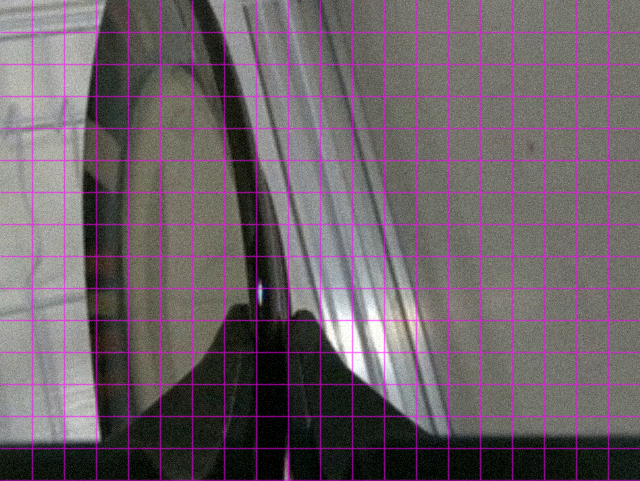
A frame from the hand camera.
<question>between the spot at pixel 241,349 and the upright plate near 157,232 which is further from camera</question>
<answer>upright plate near 157,232</answer>
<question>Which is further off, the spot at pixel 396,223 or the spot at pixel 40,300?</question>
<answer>spot at pixel 396,223</answer>
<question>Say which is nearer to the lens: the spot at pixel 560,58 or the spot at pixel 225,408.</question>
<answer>spot at pixel 225,408</answer>
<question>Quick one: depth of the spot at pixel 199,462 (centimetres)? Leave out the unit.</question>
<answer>6.9</answer>
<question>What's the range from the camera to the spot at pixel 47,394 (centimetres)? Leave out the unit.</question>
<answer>38.8</answer>
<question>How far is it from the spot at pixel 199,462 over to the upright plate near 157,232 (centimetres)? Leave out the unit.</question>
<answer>16.8</answer>
